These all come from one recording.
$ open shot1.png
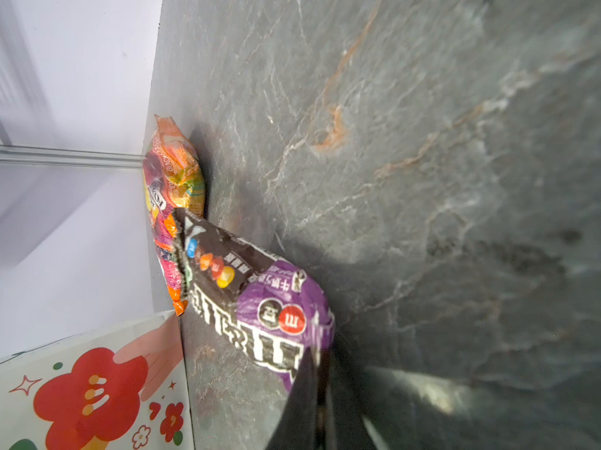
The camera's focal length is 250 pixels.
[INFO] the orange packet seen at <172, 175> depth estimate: 8.3 in
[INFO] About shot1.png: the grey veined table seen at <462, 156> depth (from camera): 2.2 in
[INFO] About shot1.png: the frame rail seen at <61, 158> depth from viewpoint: 28.1 in
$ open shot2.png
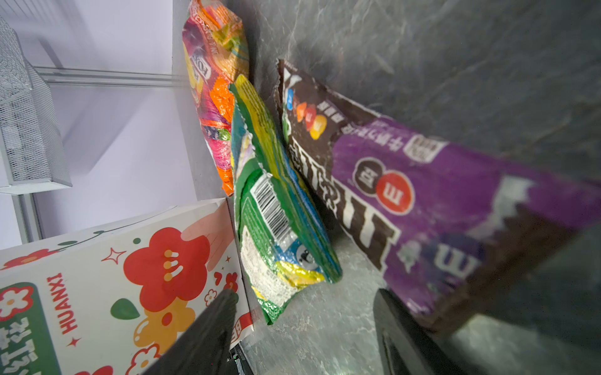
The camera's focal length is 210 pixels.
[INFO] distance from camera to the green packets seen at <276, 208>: 3.9 in
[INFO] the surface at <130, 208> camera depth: 25.4 in
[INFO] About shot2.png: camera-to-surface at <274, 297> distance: 5.5 in
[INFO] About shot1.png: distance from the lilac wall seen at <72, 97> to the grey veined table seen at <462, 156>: 28.7 in
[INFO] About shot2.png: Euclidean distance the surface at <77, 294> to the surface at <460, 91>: 12.2 in
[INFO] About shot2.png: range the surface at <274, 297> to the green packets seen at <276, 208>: 2.9 in
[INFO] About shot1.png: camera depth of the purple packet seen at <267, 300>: 3.8 in
